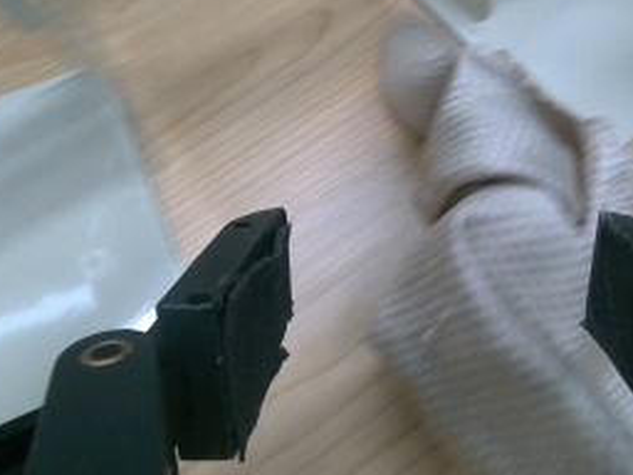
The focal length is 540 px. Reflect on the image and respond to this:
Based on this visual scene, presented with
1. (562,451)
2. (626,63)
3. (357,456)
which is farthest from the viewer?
(626,63)

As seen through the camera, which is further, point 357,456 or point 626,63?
point 626,63

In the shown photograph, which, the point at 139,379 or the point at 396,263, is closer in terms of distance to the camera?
the point at 139,379

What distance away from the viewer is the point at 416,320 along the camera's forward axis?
0.148 m

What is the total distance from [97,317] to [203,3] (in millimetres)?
128

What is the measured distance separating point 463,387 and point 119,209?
0.123m

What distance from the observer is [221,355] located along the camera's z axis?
0.072 metres

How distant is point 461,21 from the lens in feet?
0.676

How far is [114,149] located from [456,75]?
0.393 ft

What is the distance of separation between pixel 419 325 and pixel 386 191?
5.3 centimetres

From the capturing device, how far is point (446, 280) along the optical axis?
13.9 centimetres

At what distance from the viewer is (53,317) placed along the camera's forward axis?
0.570 feet

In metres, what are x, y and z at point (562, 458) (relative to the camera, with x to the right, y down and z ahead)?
(0.058, 0.053, 0.122)

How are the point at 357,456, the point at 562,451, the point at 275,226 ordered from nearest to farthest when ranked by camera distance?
the point at 275,226
the point at 562,451
the point at 357,456

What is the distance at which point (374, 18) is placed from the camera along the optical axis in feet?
0.690

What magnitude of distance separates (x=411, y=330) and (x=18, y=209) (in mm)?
134

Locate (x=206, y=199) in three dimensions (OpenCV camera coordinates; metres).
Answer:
(-0.036, -0.013, 0.185)

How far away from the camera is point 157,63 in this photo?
208mm

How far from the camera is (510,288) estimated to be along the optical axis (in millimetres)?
134

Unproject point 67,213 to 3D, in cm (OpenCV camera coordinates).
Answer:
(-8.0, -0.8, 18.7)

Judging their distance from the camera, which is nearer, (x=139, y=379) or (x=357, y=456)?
(x=139, y=379)

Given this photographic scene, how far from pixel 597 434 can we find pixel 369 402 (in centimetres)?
6.6

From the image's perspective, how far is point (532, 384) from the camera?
0.409ft
